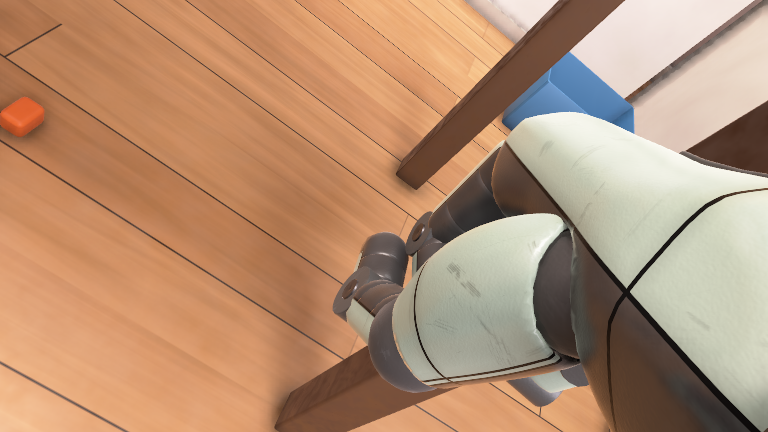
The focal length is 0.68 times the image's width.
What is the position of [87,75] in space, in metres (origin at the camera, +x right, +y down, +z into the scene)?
(-0.484, -0.229, 0.856)

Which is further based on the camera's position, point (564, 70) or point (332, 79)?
point (564, 70)

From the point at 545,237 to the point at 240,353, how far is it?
0.744 m

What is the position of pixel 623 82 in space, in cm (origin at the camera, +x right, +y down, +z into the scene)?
(80.4, -44.8, 176.2)

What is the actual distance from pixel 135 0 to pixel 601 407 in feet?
3.694

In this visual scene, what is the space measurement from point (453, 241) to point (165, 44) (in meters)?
1.017

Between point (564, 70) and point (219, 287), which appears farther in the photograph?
point (564, 70)

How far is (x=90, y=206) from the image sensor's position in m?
0.755

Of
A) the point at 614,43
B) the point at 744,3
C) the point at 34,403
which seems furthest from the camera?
the point at 614,43

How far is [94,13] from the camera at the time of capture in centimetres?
92.3

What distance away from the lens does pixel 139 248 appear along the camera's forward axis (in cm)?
76.3

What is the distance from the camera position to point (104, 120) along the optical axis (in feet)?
2.733

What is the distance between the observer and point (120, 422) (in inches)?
25.44

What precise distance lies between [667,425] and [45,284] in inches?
30.59

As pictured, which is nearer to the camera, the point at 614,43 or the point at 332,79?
the point at 332,79

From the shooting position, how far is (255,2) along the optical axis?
1167 millimetres

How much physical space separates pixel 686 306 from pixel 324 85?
3.756ft

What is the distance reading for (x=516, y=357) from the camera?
0.092 meters

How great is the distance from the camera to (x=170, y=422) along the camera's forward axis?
26.58 inches

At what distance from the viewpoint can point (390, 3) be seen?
1.472 metres

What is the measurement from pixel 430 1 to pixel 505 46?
0.301 meters

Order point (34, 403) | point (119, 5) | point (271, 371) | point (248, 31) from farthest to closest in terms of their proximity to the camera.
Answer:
point (248, 31) > point (119, 5) > point (271, 371) > point (34, 403)

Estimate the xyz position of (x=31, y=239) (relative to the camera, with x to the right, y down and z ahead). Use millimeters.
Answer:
(-466, 31, 693)
